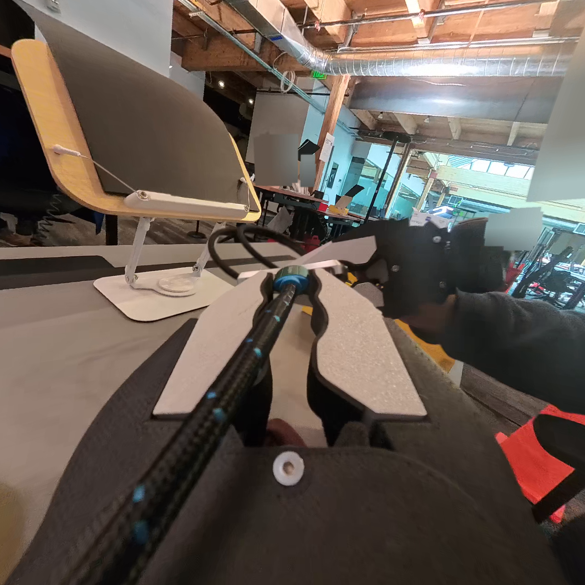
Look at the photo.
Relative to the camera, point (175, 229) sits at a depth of 136 in.
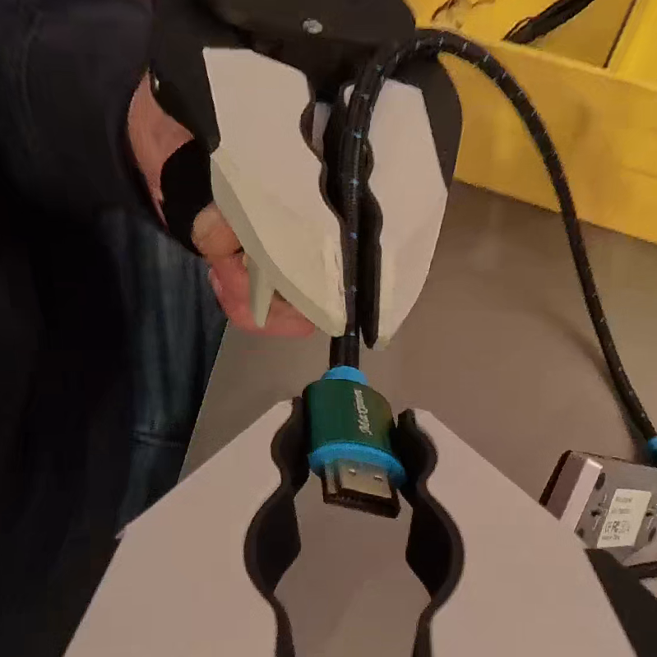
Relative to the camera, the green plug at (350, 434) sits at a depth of 5 in.
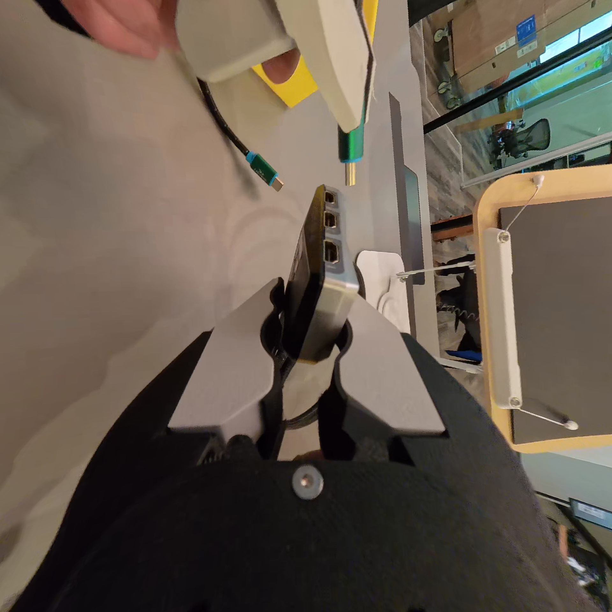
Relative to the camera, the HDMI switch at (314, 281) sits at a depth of 3 in.
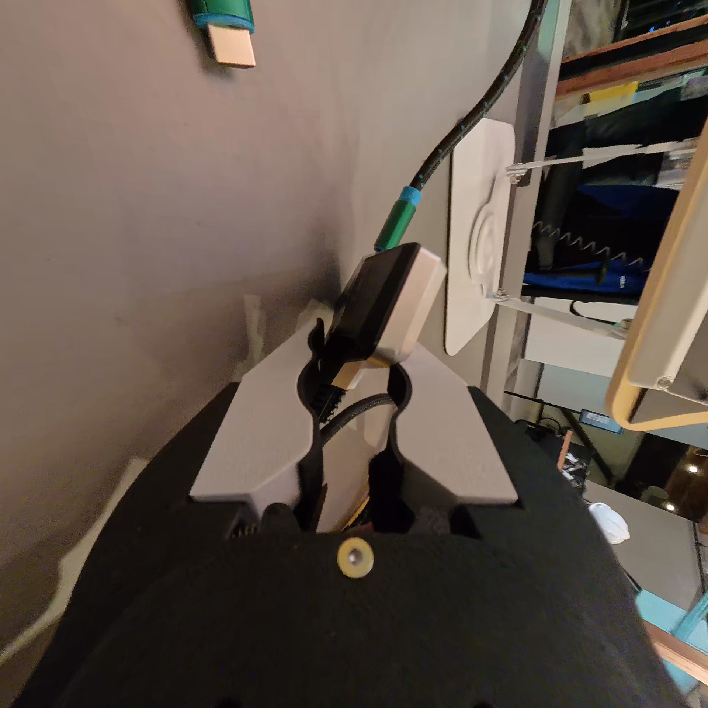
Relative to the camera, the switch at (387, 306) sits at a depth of 4 in.
